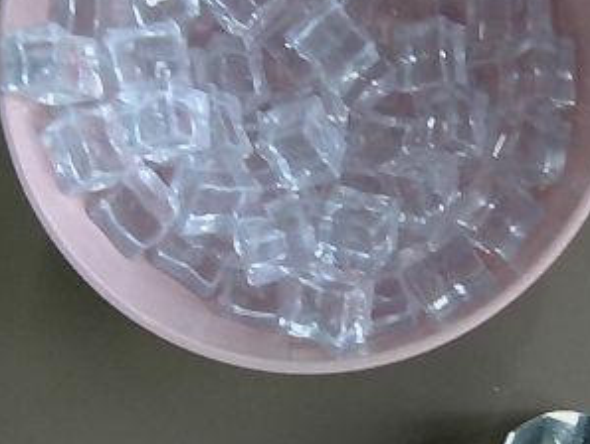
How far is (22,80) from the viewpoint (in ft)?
1.002

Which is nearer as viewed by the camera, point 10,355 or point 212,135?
point 212,135

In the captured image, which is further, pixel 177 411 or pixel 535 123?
pixel 177 411

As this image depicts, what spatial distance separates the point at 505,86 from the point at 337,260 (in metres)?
0.085

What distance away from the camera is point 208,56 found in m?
0.335

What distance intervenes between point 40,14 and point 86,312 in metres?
0.133

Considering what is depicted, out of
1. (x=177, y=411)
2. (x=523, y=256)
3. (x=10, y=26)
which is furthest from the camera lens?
(x=177, y=411)

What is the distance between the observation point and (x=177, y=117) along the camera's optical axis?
32.5 cm

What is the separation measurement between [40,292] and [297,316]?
0.146 meters

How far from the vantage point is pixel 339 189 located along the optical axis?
321 millimetres

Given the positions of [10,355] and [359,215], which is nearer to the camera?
[359,215]

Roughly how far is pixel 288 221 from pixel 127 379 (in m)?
0.118

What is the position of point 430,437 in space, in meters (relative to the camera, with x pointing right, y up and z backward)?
(0.054, -0.086, -0.359)

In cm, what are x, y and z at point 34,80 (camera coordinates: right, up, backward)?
(-8.2, 4.5, -30.8)

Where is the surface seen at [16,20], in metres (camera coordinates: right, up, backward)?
(-0.087, 0.063, -0.309)

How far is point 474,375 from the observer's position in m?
0.359

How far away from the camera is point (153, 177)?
0.323 meters

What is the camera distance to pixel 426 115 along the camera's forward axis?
0.327 metres

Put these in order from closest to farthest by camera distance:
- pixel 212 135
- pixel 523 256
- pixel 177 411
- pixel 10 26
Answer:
1. pixel 523 256
2. pixel 10 26
3. pixel 212 135
4. pixel 177 411

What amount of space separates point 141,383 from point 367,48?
0.167 metres

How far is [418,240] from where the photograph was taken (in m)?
0.310

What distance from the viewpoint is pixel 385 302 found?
0.987 feet

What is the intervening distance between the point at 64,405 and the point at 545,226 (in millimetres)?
221
